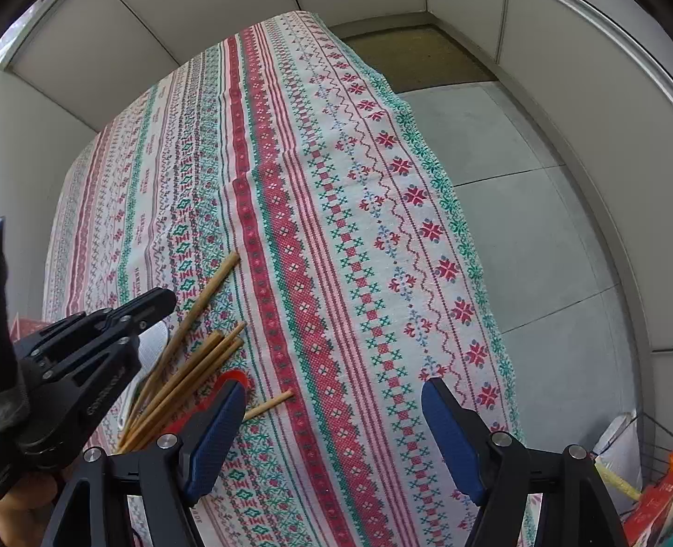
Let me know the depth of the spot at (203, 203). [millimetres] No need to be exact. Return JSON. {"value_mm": 233}
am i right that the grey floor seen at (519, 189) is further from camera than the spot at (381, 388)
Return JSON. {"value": true}
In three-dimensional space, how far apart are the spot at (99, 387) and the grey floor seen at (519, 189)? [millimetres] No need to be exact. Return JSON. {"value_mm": 687}
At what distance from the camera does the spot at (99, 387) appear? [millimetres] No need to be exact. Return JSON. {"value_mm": 88}
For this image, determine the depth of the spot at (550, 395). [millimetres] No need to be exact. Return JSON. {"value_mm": 394}
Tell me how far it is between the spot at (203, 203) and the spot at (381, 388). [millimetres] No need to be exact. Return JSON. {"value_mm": 210}
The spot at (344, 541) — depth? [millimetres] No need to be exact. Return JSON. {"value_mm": 143}
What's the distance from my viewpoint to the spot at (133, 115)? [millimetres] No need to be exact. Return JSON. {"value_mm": 356}
